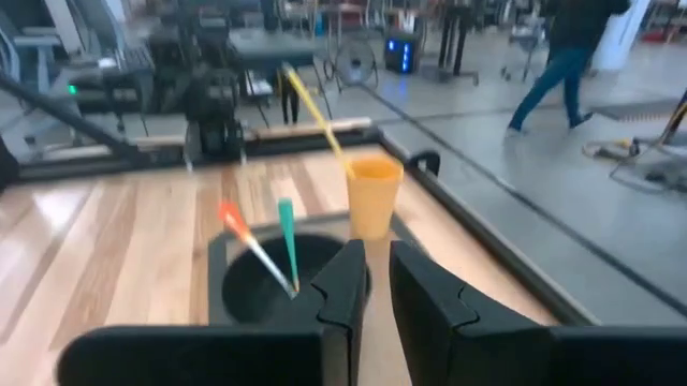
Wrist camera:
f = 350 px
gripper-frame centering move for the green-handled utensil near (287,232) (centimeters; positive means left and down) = [8, 12]
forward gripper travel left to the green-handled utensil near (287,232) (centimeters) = 26
